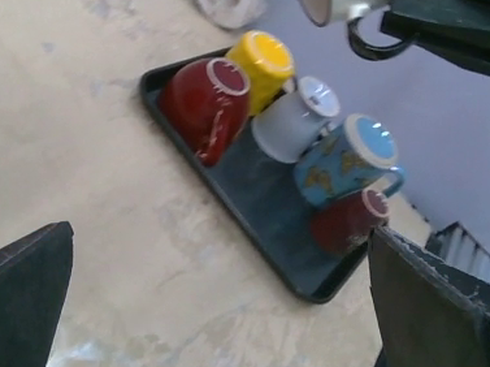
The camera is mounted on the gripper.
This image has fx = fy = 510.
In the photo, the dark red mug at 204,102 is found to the left of the gripper.
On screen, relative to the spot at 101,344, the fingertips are higher.
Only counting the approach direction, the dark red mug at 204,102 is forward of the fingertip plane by 14 inches.
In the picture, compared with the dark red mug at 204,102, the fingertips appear lower.
